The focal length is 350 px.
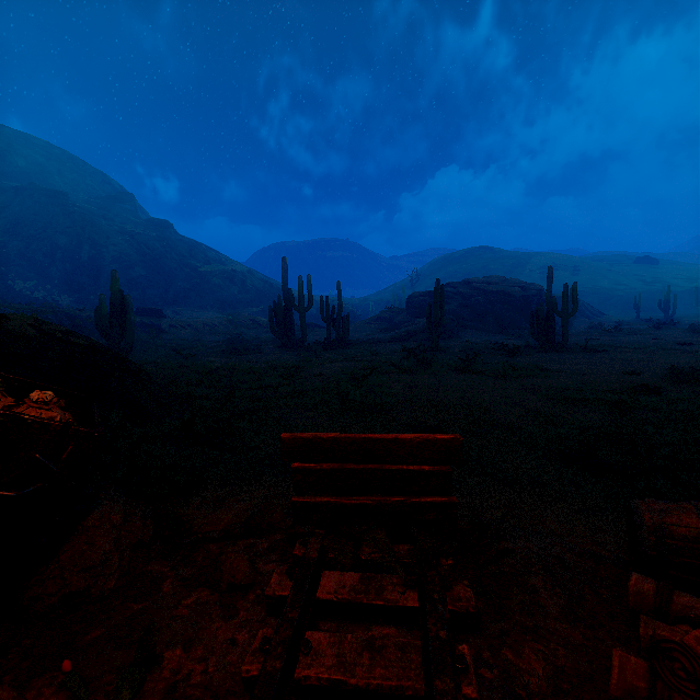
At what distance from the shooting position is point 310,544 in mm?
2267

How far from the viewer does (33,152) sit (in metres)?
63.2

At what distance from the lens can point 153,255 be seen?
162 feet

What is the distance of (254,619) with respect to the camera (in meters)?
2.03

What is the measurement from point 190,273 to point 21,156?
42.4 m

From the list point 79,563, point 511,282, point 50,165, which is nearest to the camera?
point 79,563

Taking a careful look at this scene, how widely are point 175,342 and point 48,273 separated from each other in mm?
26870

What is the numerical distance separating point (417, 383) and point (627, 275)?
89426 millimetres

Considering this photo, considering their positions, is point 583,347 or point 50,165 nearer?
point 583,347

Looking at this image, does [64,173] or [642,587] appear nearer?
[642,587]

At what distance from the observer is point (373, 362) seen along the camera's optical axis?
534 inches

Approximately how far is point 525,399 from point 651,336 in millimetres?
18275

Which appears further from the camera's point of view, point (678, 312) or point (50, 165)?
point (50, 165)

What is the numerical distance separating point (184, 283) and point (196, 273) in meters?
3.53

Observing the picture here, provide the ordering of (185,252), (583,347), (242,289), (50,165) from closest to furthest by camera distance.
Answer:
1. (583,347)
2. (242,289)
3. (185,252)
4. (50,165)

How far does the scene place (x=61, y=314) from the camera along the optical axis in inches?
898

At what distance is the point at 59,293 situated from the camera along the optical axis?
3745 cm

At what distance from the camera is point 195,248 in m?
58.5

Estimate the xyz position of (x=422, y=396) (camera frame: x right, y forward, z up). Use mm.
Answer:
(1781, 8621, -1130)

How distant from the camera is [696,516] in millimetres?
2129

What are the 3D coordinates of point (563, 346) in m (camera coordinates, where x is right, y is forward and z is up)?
(9.77, 16.03, 0.15)

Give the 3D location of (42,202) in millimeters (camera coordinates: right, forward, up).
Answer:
(-42816, 48697, 20586)

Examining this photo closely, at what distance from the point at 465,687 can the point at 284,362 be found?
1364cm
